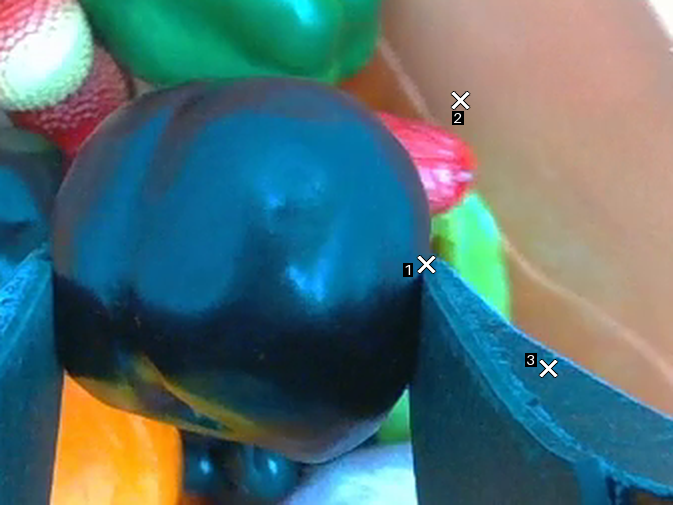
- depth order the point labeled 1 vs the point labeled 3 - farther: the point labeled 1
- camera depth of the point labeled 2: 24.5 centimeters
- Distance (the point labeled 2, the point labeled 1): 12.1 centimeters
